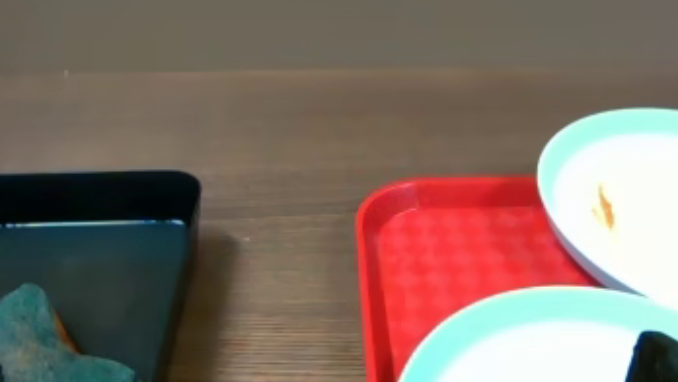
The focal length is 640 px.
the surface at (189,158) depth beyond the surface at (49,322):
18.4 centimeters
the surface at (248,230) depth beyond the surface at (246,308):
5.6 centimeters
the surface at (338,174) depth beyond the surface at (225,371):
14.4 centimeters
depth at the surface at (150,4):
57.9 centimeters
